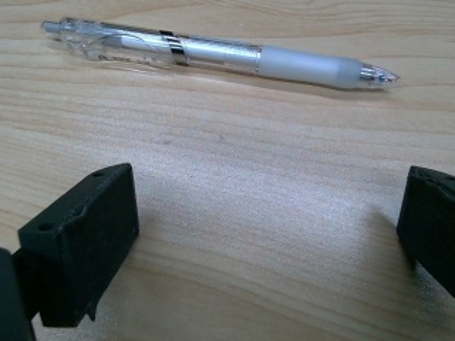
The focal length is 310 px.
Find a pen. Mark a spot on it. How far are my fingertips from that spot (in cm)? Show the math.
Where the fingertips would meet: at (265, 188), depth ≈ 11.2 cm
Pen: at (225, 56), depth ≈ 12.2 cm
Forward = object depth - fingertip depth = 12.2 - 11.2 = 1.0 cm
Right of the fingertips ≈ -1.5 cm
Down from the fingertips ≈ -5.2 cm
Straight-line distance = √(forward² + right² + down²) = √(1.0² + (-1.5)² + (-5.2)²) = 5.5 cm
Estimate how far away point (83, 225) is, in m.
0.066
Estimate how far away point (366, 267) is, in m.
0.095
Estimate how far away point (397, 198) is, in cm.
10.5
